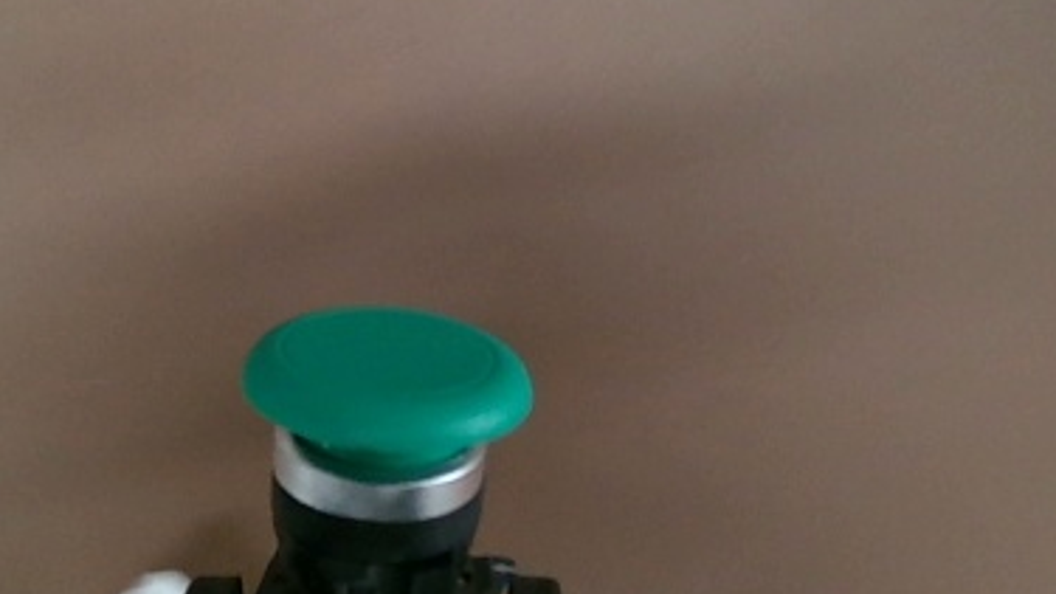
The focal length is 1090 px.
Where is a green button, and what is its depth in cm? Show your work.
Pixel: (392, 392)
Edge pixels: (246, 394), (530, 394)
Size in pixels = 530 - 246 = 284 px
Physical size: about 3.8 cm
Depth = focal length * physical size / size in pixels = 1090 * 3.8 / 284 = 14.6 cm
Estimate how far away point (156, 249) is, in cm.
40.9
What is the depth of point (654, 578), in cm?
42.5
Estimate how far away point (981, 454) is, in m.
0.404
